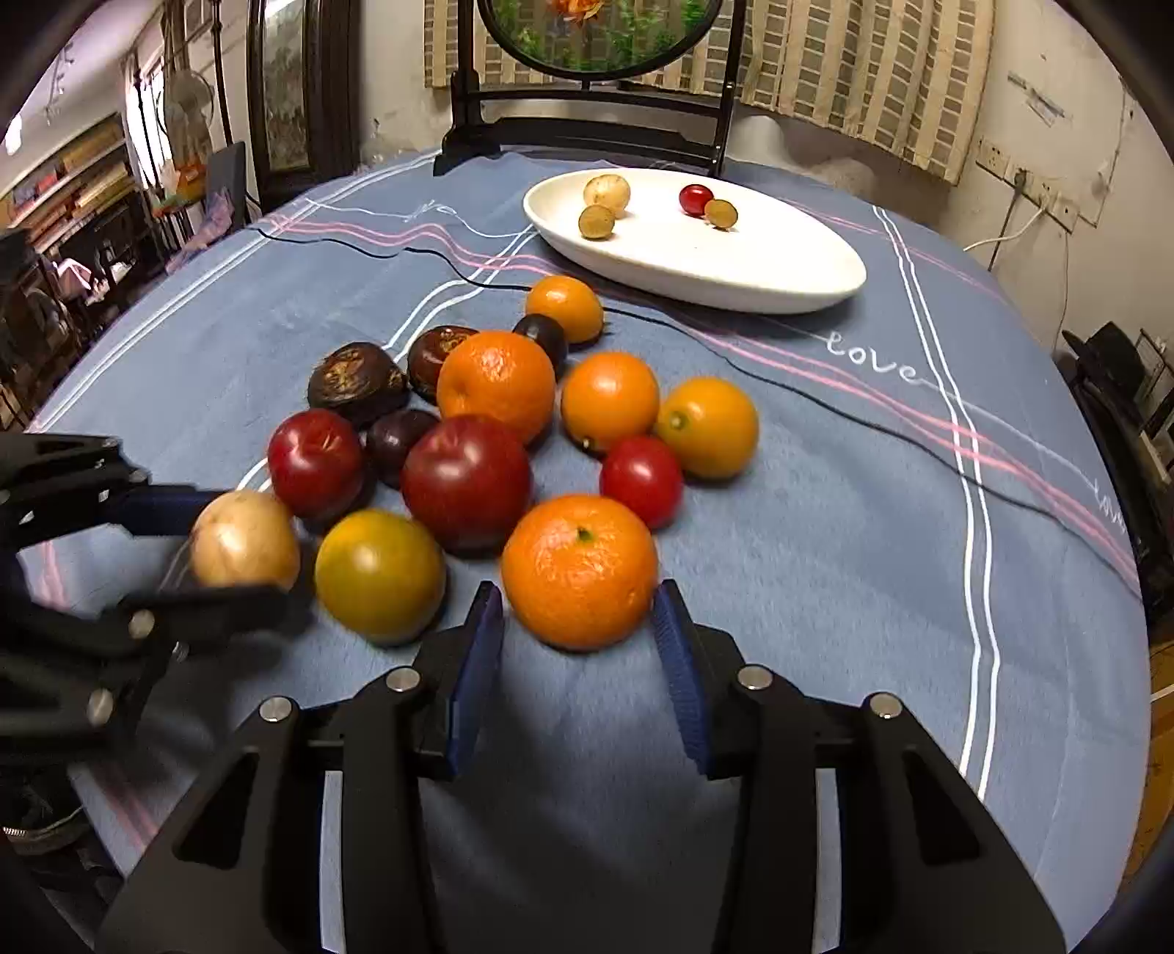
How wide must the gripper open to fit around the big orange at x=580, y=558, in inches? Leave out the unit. 1.6
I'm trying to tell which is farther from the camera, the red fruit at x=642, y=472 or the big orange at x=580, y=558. red fruit
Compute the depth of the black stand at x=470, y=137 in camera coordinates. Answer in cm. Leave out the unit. 47.6
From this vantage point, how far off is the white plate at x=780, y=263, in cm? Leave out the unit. 29.3
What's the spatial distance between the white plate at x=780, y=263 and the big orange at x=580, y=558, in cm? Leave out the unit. 30.0
